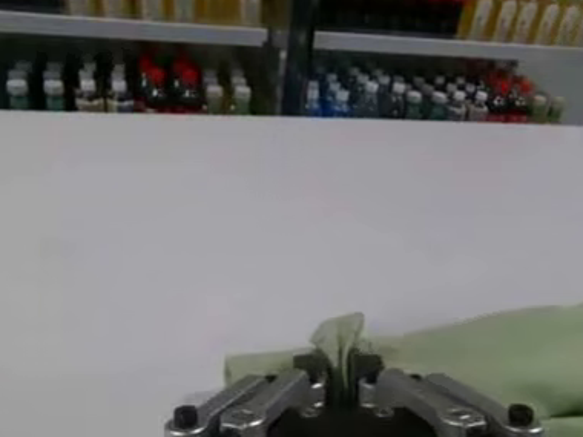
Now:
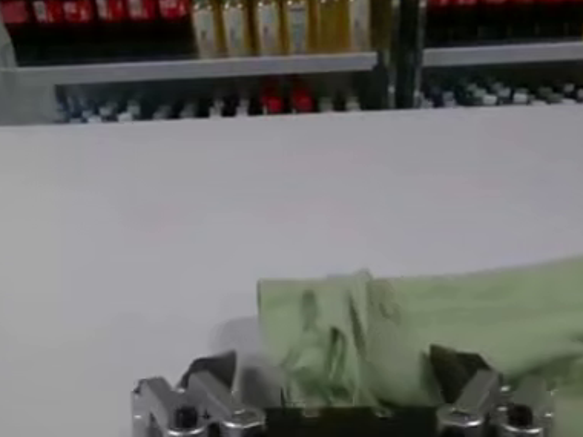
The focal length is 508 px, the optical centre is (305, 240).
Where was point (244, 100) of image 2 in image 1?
[119, 64]
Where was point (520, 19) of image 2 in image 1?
[404, 12]
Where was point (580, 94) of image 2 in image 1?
[449, 88]
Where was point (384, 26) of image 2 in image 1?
[276, 2]
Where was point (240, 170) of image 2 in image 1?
[160, 187]
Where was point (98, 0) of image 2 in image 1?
out of view
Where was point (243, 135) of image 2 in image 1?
[154, 138]
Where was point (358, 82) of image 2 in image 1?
[242, 52]
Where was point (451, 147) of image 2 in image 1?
[371, 166]
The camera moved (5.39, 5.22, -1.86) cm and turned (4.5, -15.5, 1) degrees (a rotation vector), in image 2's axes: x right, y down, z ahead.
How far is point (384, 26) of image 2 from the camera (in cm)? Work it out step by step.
Same point in image 1: (276, 2)
Lens distortion: small
With the camera's turn undone = (276, 2) rotated by (-4.5, 15.5, -1) degrees = (410, 44)
Shift in x = 410 − 384 = 26 px
Pixels from centre = 410 − 305 = 105 px
Depth = (focal length × move right − pixels from centre × move ahead) / shift = (508 × 5.39 − 105 × (-1.86)) / 26 = (2738.12 − (-195.3)) / 26 = 2933.42 / 26 = 112.8 cm
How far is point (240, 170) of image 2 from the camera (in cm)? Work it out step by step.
Same point in image 1: (160, 187)
Lens distortion: small
With the camera's turn undone = (160, 187) rotated by (-4.5, 15.5, -1) degrees = (301, 230)
Shift in x = 301 − 240 = 61 px
Pixels from centre = 301 − 305 = -4 px
Depth = (focal length × move right − pixels from centre × move ahead) / shift = (508 × 5.39 − (-4) × (-1.86)) / 61 = (2738.12 − 7.44) / 61 = 2730.68 / 61 = 44.8 cm
